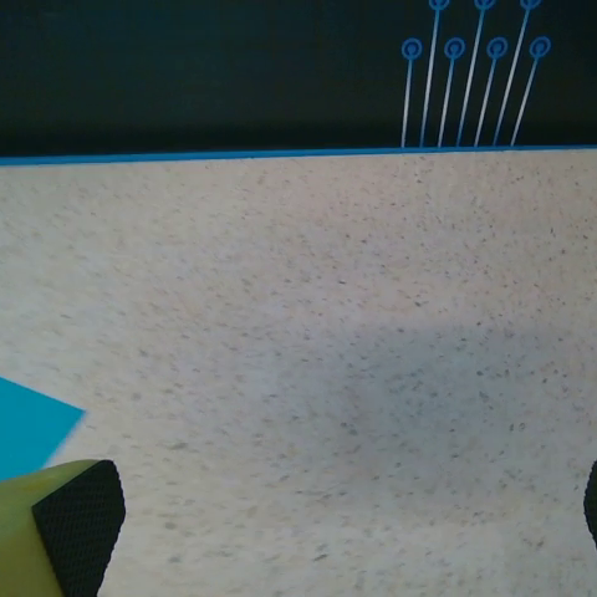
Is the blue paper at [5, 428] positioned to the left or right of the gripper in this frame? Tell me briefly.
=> Confirmed: left.
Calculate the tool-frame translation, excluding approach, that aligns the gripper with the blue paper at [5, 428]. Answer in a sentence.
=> Move 20.7 centimetres to the left and 12.4 centimetres down.
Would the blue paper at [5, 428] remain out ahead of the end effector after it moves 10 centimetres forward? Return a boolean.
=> True
